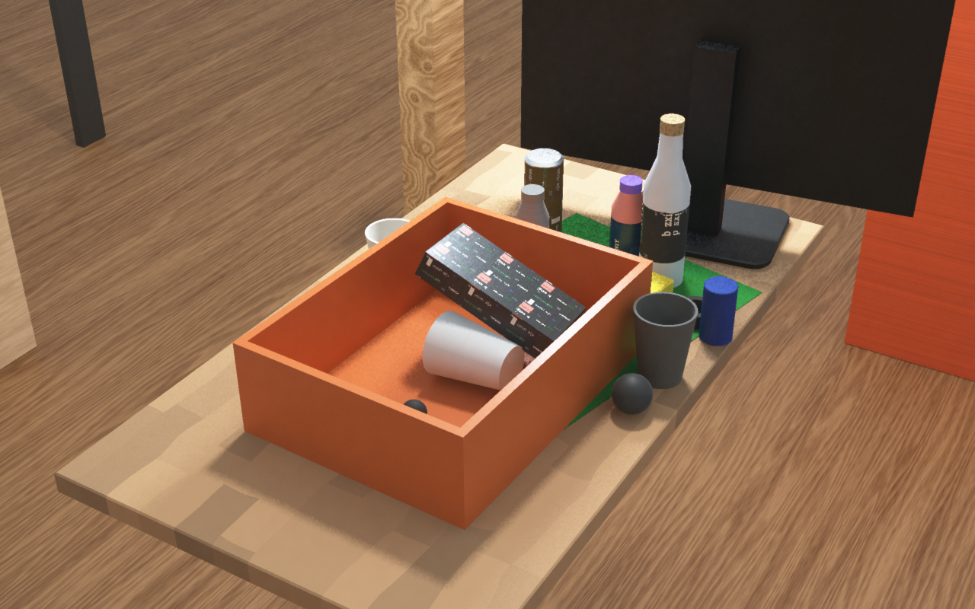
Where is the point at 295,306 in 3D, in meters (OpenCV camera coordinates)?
(-0.216, 0.002, 1.467)

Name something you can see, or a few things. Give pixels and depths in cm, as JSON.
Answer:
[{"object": "monitor", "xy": [742, 100], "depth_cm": 173.3}, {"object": "ball", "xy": [632, 393], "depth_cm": 146.6}]

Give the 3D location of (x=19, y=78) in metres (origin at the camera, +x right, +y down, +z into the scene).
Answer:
(-1.663, -0.803, 4.645)

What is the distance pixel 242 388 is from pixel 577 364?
0.370m

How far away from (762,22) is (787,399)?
1.515m

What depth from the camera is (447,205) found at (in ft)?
5.505

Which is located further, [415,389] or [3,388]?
[3,388]

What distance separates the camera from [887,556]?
2.586 metres

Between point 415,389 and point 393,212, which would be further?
point 393,212

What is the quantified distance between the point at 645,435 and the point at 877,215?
1741mm

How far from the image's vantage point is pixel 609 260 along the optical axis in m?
1.571

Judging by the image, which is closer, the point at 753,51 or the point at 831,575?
the point at 753,51

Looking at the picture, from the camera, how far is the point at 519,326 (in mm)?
1495

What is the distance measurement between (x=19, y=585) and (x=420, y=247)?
53.15 inches

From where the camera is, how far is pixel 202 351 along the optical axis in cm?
320.0

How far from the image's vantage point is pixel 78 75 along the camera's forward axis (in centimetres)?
405.9

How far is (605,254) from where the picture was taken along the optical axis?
157.0 cm

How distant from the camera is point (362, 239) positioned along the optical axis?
3663mm
